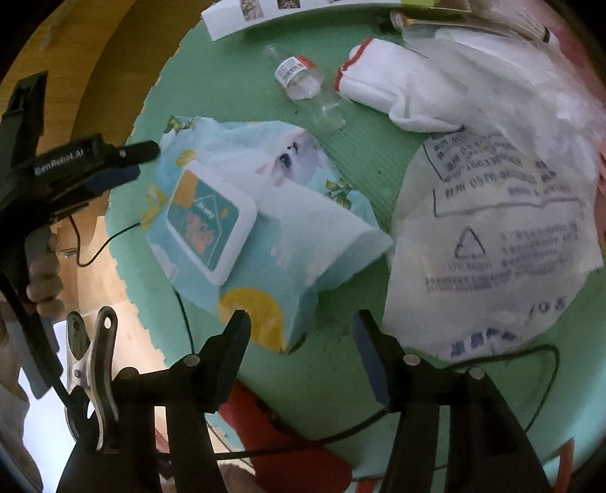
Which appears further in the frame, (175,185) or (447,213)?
(175,185)

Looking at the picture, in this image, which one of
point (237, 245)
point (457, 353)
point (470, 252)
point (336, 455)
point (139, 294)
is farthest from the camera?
point (139, 294)

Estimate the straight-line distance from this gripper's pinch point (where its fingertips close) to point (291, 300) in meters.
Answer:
0.021

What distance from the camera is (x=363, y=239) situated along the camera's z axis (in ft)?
0.384

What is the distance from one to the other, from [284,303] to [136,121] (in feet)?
1.387

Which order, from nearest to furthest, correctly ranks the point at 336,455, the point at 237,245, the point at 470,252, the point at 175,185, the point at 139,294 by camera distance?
1. the point at 470,252
2. the point at 237,245
3. the point at 175,185
4. the point at 336,455
5. the point at 139,294

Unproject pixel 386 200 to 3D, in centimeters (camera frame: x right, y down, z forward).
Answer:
(5.6, -3.7, 14.8)

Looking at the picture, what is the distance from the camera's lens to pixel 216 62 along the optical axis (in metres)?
0.197

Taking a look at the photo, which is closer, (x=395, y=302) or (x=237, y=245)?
(x=395, y=302)

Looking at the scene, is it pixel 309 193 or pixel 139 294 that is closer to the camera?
pixel 309 193

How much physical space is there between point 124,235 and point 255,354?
0.349 metres

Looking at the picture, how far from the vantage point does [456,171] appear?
0.095 metres

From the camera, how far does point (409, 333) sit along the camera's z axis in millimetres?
111

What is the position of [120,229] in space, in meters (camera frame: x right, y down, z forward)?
(-0.368, -0.051, 0.366)

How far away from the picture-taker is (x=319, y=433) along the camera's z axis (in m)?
0.219

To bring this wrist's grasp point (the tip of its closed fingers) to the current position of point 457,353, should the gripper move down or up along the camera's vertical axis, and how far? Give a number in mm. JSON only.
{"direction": "down", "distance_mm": 22}

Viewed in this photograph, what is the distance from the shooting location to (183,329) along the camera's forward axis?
0.956 ft

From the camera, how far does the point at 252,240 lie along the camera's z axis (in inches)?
5.76

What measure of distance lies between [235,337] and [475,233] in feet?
0.374

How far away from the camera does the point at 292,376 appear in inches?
8.53

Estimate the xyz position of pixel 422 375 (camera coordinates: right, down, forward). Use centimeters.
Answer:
(4.1, 4.1, 6.5)

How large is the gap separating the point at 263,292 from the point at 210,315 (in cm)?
13.6

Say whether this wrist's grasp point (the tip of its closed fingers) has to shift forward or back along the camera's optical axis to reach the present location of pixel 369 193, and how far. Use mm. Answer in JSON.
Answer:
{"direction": "forward", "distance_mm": 24}

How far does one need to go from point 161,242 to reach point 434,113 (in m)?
0.239

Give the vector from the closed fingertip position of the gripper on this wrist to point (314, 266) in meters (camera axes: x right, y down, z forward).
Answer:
(0.005, -0.030, 0.004)

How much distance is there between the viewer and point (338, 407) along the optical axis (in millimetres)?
199

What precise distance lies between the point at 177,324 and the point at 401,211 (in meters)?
0.321
